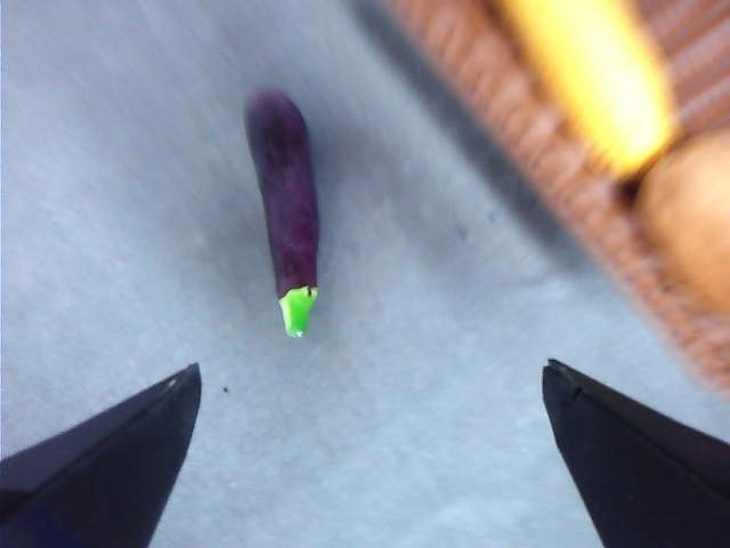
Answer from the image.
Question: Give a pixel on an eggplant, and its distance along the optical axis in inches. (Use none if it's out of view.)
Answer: (x=288, y=204), 14 inches

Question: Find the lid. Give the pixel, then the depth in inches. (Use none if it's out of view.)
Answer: none

